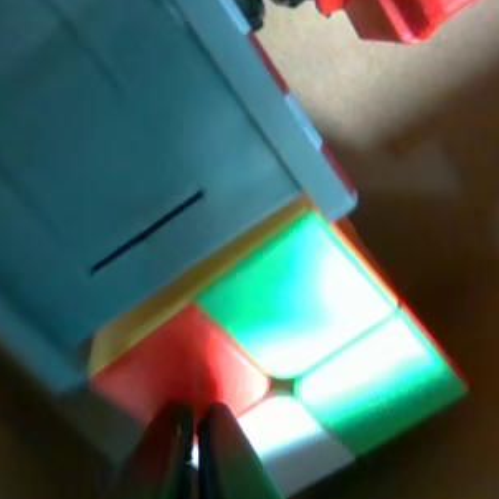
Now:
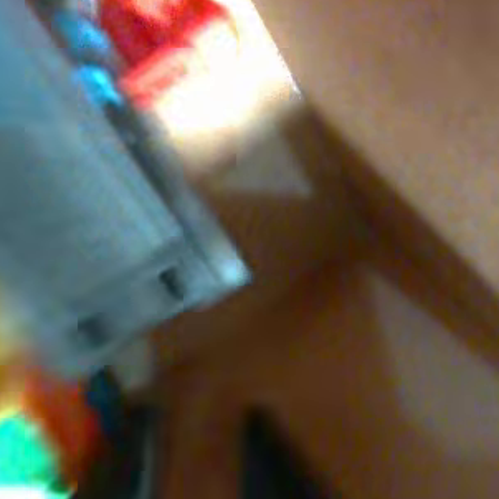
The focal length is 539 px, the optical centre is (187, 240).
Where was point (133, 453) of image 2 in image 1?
on the gripper
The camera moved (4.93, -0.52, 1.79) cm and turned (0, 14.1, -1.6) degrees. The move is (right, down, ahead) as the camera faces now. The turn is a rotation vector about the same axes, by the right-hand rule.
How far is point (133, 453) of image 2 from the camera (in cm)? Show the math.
Same point in image 1: it moves with the camera, so can't triangulate
Estimated depth ≈ 9.1 cm
